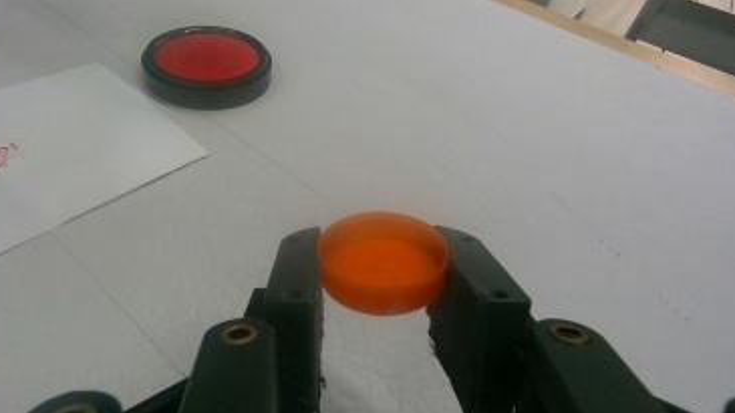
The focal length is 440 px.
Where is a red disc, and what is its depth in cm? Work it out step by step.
Pixel: (204, 57)
Endpoints: (154, 57), (258, 57)
Span in pixels = 258 - 154 = 104 px
Actual span ≈ 5.5 cm
Depth = focal length * actual span / span in pixels = 440 * 5.5 / 104 = 23.3 cm
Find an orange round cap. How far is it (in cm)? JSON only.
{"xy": [381, 248], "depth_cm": 8.4}
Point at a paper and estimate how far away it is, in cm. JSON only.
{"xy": [29, 154], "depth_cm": 19.0}
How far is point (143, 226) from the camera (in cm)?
17.2
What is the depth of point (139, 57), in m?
0.253
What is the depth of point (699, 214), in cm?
21.9
